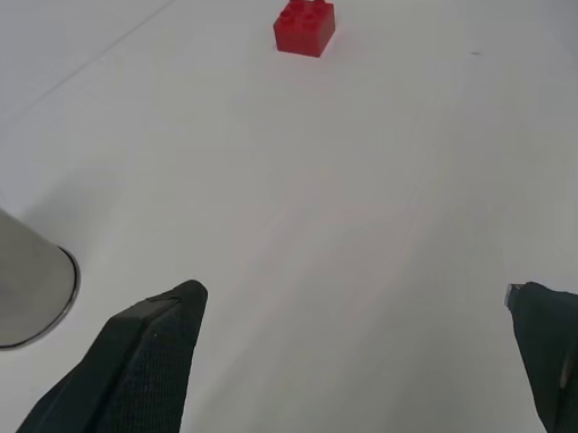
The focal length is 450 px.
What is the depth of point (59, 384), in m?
0.07
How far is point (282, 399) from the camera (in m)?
0.18
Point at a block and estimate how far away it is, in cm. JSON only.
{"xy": [306, 26], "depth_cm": 27.7}
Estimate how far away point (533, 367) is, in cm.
8.8
